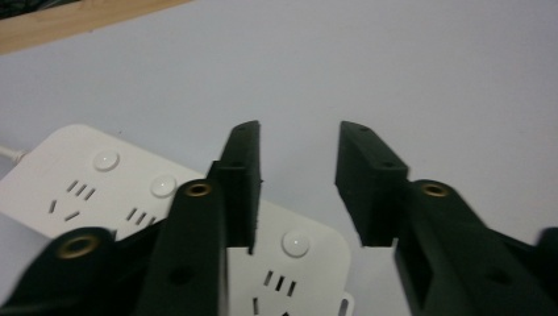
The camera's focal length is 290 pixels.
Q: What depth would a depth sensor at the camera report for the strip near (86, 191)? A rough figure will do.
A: 17 centimeters.
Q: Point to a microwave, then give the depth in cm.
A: Microwave not found.
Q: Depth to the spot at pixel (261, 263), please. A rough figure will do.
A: 15 centimeters.
